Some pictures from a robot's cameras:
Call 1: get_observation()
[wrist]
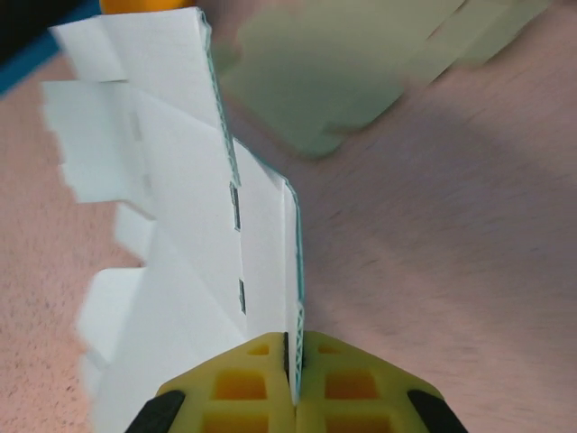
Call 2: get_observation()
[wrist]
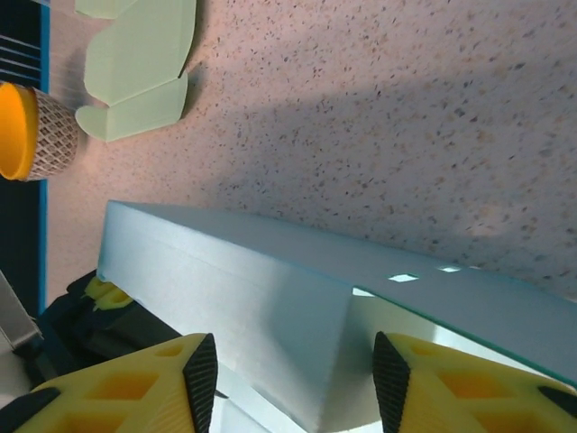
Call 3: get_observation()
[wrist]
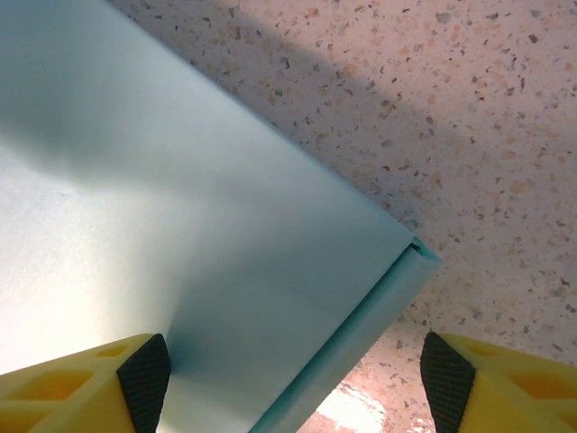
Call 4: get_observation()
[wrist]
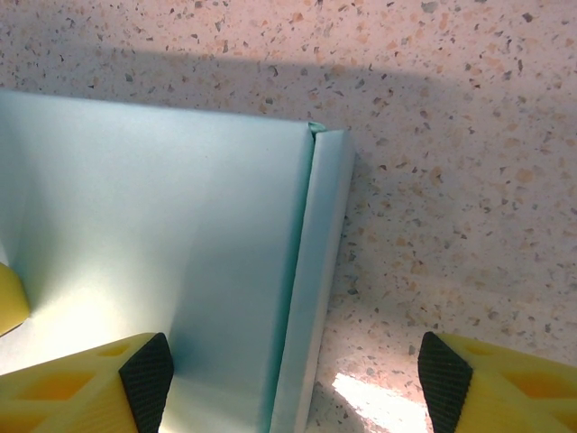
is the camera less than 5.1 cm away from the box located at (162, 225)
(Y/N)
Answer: N
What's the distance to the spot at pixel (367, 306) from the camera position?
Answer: Roughly 11.8 cm
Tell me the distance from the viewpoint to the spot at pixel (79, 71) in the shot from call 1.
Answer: Roughly 23.6 cm
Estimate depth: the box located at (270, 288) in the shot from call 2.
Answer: Roughly 10.0 cm
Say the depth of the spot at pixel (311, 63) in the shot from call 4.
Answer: Roughly 12.0 cm
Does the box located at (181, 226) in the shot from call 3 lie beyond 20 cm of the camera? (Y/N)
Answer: N
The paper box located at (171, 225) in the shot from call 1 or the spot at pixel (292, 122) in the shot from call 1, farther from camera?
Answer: The spot at pixel (292, 122) in the shot from call 1
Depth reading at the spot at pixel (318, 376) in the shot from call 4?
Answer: Roughly 12.5 cm
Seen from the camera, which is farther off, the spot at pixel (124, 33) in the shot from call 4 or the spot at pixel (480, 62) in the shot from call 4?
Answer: The spot at pixel (124, 33) in the shot from call 4
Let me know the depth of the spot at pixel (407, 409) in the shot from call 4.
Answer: Roughly 11.6 cm
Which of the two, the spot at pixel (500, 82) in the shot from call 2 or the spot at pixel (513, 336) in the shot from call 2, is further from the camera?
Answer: The spot at pixel (500, 82) in the shot from call 2
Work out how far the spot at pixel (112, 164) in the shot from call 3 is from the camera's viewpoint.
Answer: Roughly 9.4 cm
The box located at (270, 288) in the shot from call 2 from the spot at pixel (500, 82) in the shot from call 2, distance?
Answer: Roughly 13.7 cm
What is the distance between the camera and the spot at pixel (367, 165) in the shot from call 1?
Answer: Roughly 34.5 cm
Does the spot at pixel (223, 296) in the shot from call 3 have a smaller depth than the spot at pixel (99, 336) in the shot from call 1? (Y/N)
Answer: Y
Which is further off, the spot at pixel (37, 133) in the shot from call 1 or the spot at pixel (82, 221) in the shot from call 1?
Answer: The spot at pixel (37, 133) in the shot from call 1
